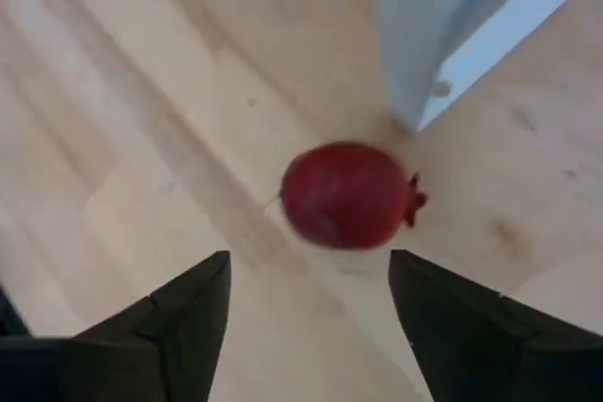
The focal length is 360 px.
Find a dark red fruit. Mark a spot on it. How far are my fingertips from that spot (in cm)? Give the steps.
Where the fingertips would meet: at (310, 267), depth ≈ 10.9 cm
Dark red fruit: at (351, 199), depth ≈ 12.3 cm
Forward = object depth - fingertip depth = 12.3 - 10.9 = 1.4 cm
Right of the fingertips ≈ 1.5 cm
Down from the fingertips ≈ -2.1 cm
Distance = √(forward² + right² + down²) = √(1.4² + 1.5² + (-2.1)²) = 2.9 cm
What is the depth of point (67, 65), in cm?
21.4
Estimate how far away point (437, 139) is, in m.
0.15
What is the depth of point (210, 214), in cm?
19.0
